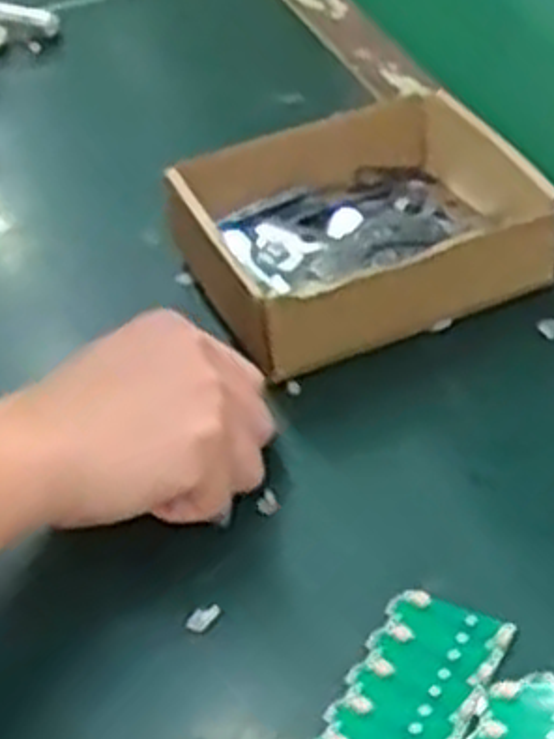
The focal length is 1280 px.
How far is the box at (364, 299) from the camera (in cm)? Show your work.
Opposite edges: (196, 285), (531, 164)
Real span ≈ 18.9 cm
Span in the image = √((531 − 196)² + (285 − 164)²) = 356 px
Depth = focal length × real span / span in the image = 1280 × 18.9 / 356 = 68.0 cm
